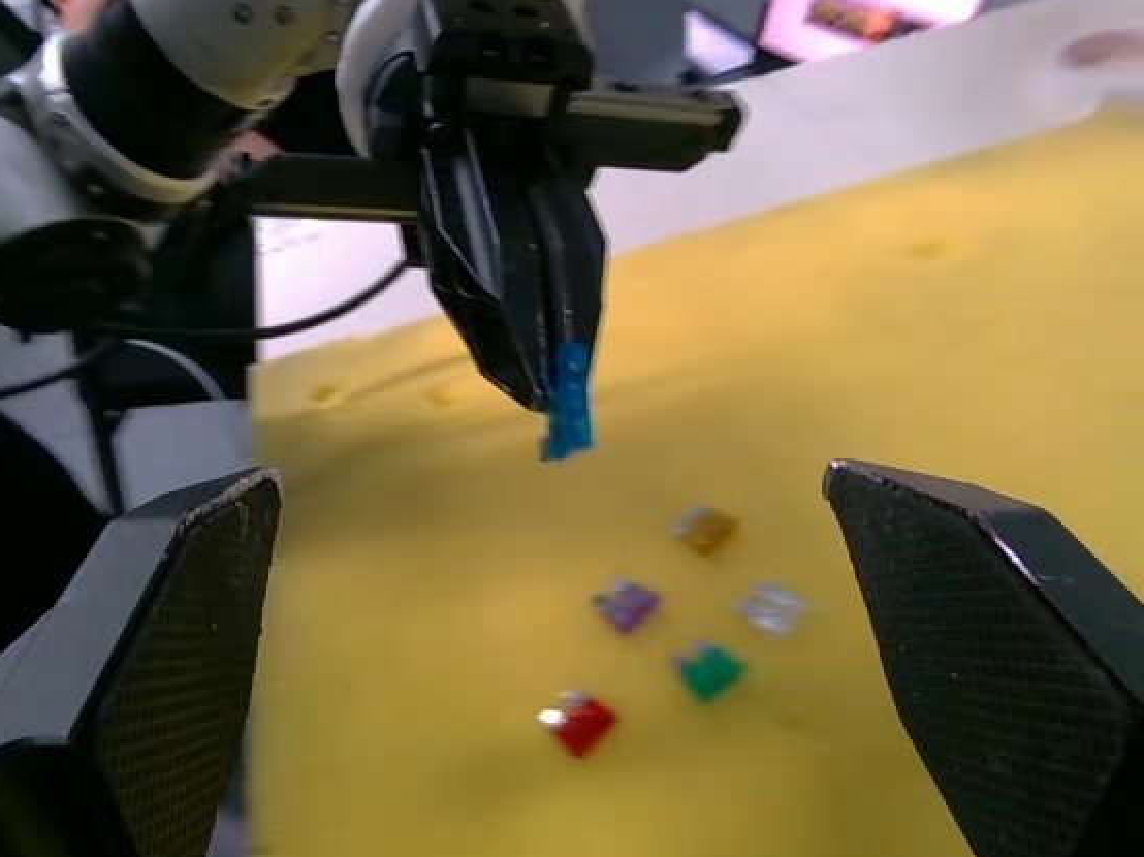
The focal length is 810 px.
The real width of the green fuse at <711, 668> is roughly 19 millimetres.
